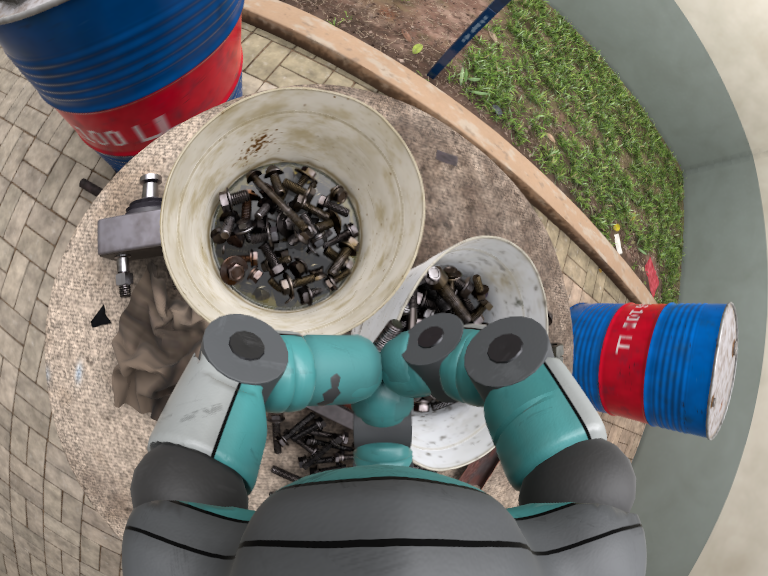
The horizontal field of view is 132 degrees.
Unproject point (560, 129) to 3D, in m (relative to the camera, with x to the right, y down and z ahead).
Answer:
(1.046, -0.939, 1.639)

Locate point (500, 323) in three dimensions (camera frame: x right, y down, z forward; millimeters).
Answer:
(31, 10, 86)

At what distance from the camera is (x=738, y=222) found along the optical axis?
174.6 cm

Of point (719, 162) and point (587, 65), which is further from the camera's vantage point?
point (719, 162)

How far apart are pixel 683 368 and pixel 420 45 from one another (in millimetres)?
1793

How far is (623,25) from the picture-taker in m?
1.57

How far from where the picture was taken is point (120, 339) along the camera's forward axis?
0.21 metres

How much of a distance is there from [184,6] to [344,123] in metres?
0.50

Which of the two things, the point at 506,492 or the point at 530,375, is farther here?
the point at 506,492

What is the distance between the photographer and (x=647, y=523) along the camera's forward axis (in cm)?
153.6

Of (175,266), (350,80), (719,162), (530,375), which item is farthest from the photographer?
(719,162)

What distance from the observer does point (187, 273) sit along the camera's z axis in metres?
0.16

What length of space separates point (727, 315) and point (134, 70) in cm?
195.6

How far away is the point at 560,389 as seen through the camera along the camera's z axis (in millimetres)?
62

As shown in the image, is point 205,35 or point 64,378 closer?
point 64,378

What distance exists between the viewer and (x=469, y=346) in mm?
86

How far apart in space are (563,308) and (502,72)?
1.63 metres

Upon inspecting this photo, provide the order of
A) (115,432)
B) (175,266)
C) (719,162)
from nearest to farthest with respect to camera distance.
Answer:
(175,266), (115,432), (719,162)

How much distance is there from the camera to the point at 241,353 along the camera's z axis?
74mm

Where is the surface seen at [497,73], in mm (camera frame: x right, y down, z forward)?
(612, -1156, 1475)

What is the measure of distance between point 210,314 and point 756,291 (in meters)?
3.33

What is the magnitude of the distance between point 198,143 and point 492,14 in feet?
4.09

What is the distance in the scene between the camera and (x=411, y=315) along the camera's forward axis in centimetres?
24.3
